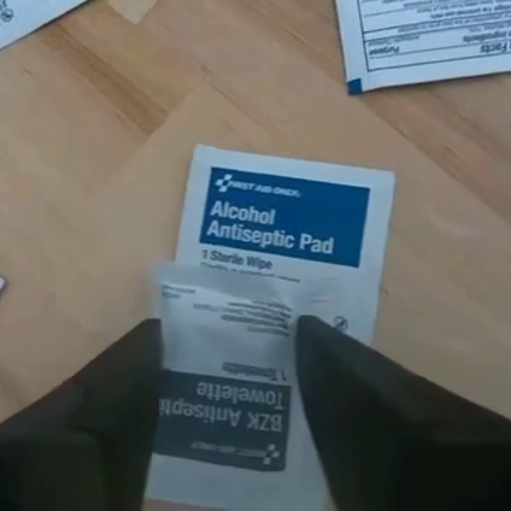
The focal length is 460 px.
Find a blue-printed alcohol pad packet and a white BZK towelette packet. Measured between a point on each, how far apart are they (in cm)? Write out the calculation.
Blue-printed alcohol pad packet: at (295, 229), depth ~ 11.4 cm
White BZK towelette packet: at (229, 375), depth ~ 11.2 cm
Difference in the image plane ~ 3.9 cm
Depth difference = 11.4 - 11.2 = 0.2 cm
Straight-line distance = sqrt(difference in the image plane**2 + depth difference**2) = sqrt(3.9**2 + 0.2**2) = 3.9 cm
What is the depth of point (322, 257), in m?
0.112
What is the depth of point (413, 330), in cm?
10.7
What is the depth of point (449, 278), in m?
0.108
